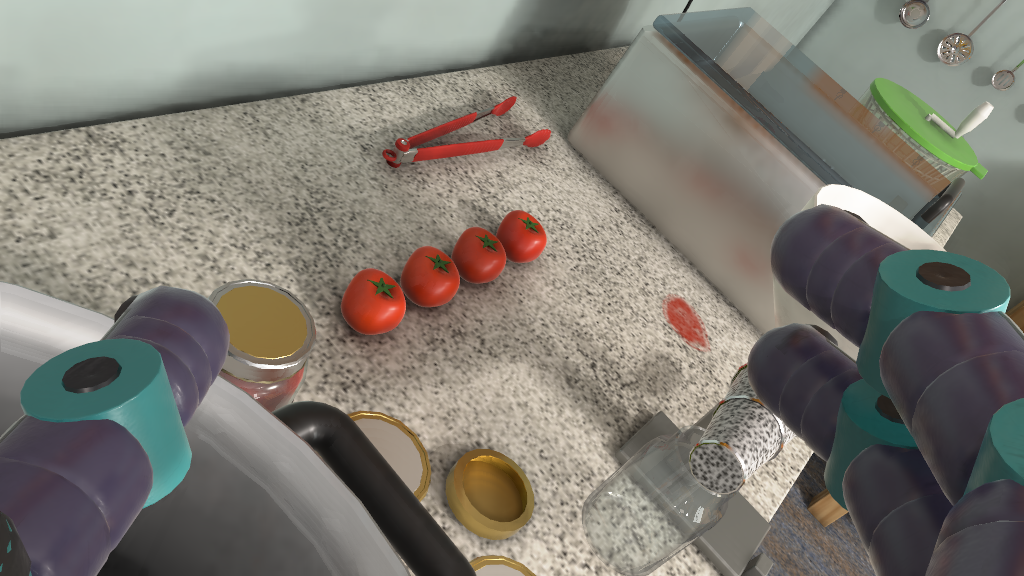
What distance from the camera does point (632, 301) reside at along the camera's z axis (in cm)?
94.5

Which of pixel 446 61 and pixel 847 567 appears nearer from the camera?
pixel 446 61

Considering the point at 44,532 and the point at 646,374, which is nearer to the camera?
the point at 44,532

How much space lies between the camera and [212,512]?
0.277 m

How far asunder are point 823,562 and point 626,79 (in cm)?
171.9

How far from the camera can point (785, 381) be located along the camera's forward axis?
0.376ft

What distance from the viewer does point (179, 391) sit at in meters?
0.103

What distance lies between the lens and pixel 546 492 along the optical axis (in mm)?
691

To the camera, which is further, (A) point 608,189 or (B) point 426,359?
(A) point 608,189

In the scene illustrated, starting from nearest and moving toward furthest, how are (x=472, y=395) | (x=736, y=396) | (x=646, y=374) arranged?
1. (x=736, y=396)
2. (x=472, y=395)
3. (x=646, y=374)

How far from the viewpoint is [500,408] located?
728mm

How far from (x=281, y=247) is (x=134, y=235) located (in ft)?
0.393

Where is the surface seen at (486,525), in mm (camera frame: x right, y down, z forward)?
(-19, 178, 619)

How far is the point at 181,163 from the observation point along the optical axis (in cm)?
73.0

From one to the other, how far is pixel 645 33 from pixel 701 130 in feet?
0.450

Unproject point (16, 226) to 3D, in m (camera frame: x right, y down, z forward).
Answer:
(-0.361, -0.045, 0.604)

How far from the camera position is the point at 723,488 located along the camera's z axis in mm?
548

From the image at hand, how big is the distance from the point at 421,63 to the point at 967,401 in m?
1.032

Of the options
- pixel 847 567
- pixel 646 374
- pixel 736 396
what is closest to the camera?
pixel 736 396

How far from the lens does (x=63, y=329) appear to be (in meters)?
0.248

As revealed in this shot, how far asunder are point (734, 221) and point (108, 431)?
0.984 m

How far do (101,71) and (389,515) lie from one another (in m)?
0.560

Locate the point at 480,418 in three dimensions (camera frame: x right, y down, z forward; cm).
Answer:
(-2.7, 11.2, 70.9)
